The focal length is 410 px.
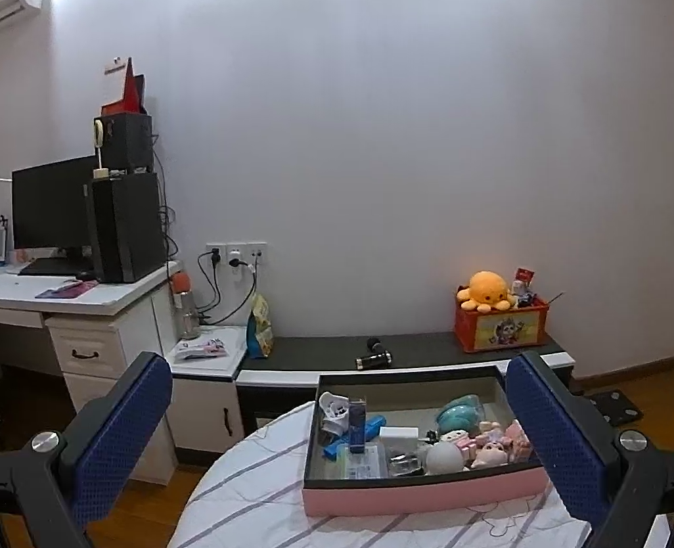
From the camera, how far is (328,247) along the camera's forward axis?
153.1 cm

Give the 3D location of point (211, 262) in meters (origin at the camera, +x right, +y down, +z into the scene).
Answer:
(-0.496, -0.041, 1.549)

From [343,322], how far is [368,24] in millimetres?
1166

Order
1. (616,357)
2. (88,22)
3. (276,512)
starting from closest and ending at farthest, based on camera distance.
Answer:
(276,512) < (88,22) < (616,357)

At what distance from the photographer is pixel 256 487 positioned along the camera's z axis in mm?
437

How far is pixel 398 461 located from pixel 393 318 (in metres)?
1.15

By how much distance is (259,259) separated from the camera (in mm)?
1551

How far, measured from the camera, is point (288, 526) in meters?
0.38

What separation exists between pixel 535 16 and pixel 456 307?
4.113 feet

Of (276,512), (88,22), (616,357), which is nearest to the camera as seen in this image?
(276,512)

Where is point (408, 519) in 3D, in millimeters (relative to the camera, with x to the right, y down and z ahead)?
(78, 272, 382)

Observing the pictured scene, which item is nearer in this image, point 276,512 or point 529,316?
point 276,512

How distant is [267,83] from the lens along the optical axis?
1379mm

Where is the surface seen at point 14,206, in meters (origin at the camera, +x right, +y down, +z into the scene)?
(-1.436, -0.261, 1.365)

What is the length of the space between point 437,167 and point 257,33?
868 mm

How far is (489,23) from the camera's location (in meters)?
1.29

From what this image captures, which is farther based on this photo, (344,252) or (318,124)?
(344,252)

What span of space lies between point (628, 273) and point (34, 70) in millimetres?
2989

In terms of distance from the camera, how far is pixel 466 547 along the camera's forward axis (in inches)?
13.09

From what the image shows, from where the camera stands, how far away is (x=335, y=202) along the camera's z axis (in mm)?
1488

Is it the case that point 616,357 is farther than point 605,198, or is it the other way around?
point 616,357

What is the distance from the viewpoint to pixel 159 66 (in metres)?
1.37

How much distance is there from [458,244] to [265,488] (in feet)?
4.16
